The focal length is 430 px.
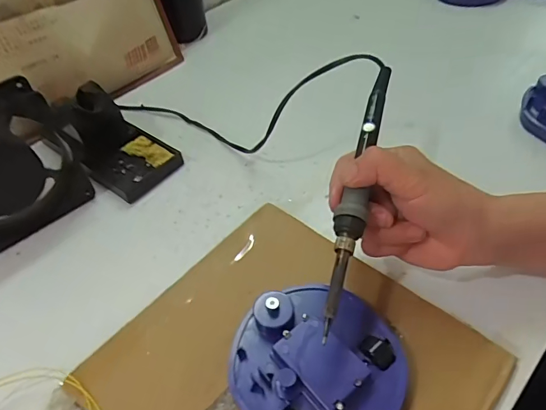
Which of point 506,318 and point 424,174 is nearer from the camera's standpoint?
point 424,174

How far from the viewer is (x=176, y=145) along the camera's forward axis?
45.9 centimetres

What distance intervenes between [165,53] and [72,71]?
129mm

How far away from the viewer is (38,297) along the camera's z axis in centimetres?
35.4

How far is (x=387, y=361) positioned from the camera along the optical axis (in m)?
0.274

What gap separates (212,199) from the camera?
406mm

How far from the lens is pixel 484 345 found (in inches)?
11.69

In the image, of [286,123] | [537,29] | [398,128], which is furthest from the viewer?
[537,29]

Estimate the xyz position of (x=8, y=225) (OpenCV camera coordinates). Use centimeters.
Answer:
(-23.6, 1.8, 38.1)

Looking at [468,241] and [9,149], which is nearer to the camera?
[468,241]

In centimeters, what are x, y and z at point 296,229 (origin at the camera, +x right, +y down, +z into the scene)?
(2.0, 2.1, 36.6)

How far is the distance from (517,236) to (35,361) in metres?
0.357

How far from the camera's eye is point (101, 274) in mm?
363

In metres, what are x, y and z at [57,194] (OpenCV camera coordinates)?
(-0.200, -0.010, 0.397)

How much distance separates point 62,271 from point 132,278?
2.53 inches

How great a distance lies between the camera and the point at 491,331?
305 mm

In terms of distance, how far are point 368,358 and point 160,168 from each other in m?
0.270

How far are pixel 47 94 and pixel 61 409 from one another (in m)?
0.330

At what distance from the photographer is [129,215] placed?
0.396 m

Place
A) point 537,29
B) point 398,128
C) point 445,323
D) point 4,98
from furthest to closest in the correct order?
1. point 537,29
2. point 398,128
3. point 4,98
4. point 445,323

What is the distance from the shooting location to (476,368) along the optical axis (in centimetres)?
28.8

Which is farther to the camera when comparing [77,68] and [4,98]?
[77,68]

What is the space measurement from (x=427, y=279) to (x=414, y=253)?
4.8cm
